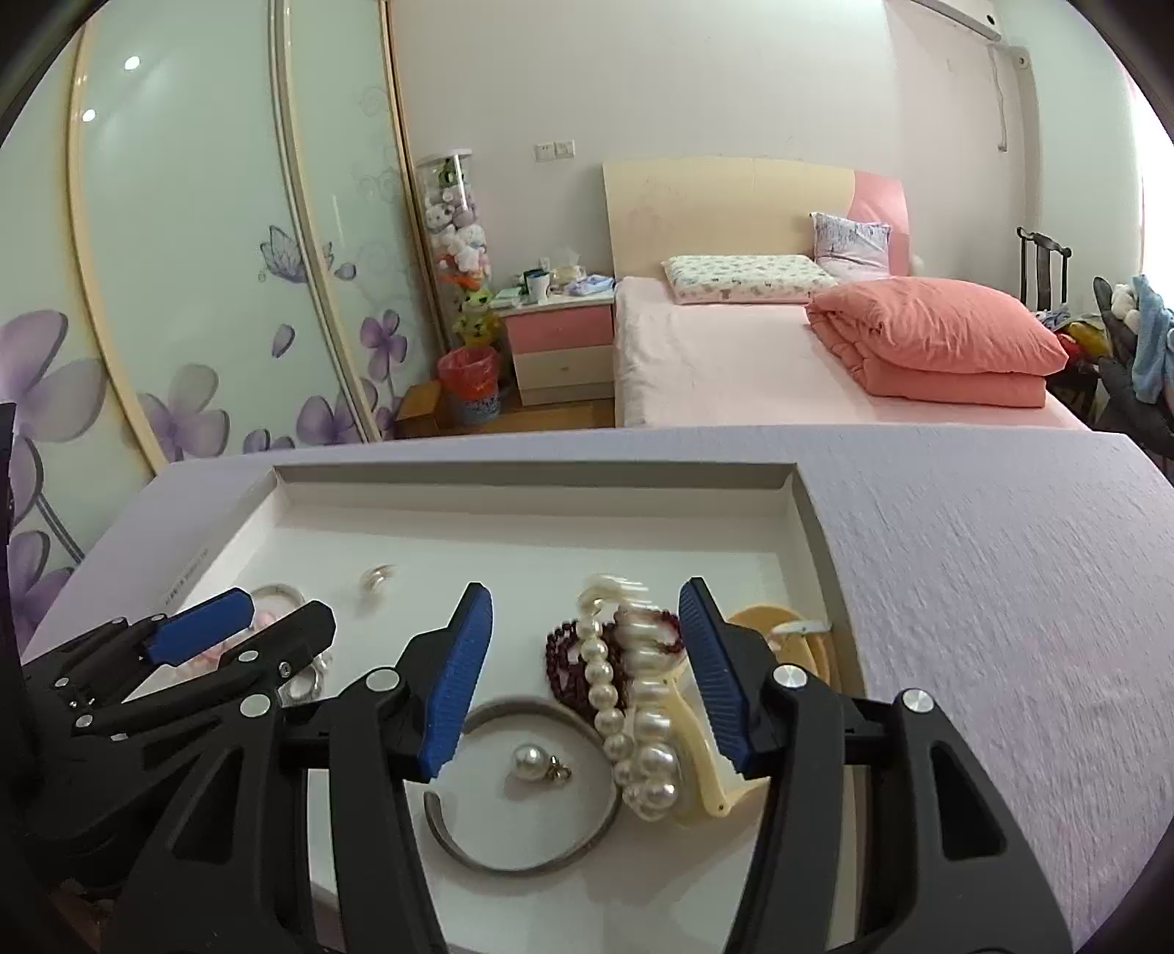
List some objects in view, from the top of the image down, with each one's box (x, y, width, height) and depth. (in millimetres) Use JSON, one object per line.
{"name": "bed", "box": [604, 158, 480, 271], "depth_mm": 1123}
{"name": "white patterned pillow", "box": [812, 212, 80, 70], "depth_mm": 1566}
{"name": "white patterned pillow", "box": [663, 255, 173, 49], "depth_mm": 1509}
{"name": "pink and white nightstand", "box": [503, 290, 111, 116], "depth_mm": 1817}
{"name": "red trash bin", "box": [437, 346, 63, 80], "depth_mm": 1767}
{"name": "white tray", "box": [166, 463, 690, 491], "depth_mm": 229}
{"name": "pearl earring", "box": [360, 564, 35, 30], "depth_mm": 214}
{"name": "yellow plastic hair clip", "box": [663, 605, 176, 220], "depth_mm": 93}
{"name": "silver bangle", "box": [423, 696, 198, 182], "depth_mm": 145}
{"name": "pearl earring", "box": [511, 743, 61, 41], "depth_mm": 129}

